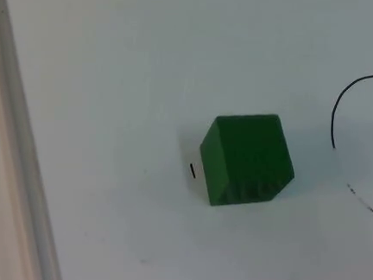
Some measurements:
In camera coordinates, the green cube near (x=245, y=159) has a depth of 356 millimetres.
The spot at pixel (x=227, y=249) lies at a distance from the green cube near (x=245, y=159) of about 70 millimetres.
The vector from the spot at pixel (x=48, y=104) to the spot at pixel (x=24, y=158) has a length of 46 millimetres.
